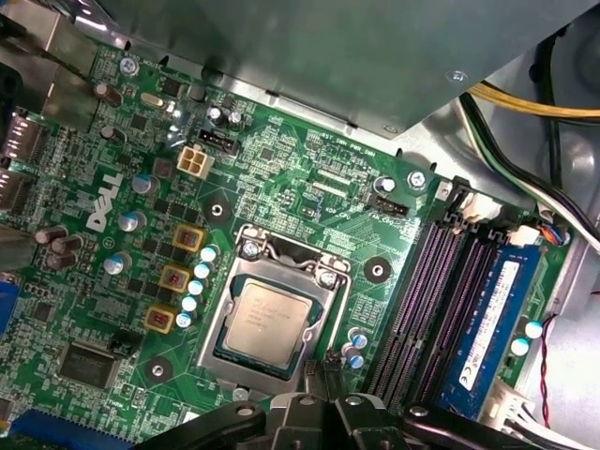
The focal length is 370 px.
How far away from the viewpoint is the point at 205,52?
14.8cm

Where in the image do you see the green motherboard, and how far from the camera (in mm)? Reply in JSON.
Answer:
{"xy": [309, 187], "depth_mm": 163}

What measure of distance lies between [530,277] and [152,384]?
6.32 inches

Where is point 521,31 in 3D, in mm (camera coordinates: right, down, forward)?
(44, -39, 72)

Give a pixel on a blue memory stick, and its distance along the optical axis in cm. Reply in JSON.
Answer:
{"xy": [487, 327], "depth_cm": 14.7}

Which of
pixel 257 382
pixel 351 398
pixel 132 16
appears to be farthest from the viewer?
pixel 257 382

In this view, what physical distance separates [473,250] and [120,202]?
154 millimetres

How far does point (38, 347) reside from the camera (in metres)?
0.160

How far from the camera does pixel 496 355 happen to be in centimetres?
13.8

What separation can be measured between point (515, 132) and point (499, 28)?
0.399ft

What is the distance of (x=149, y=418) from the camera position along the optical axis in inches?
6.41

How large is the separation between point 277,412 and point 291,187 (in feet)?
0.298

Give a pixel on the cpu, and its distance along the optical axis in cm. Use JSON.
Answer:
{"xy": [265, 316], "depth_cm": 15.8}

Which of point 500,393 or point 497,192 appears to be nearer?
point 500,393

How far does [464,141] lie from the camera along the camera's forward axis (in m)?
0.174

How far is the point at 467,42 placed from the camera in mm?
81

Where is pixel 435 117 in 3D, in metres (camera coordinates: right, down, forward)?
(0.064, -0.053, 0.173)

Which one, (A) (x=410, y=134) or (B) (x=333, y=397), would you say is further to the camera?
(A) (x=410, y=134)

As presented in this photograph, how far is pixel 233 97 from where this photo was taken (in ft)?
0.520

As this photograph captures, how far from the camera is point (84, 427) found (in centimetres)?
16.0
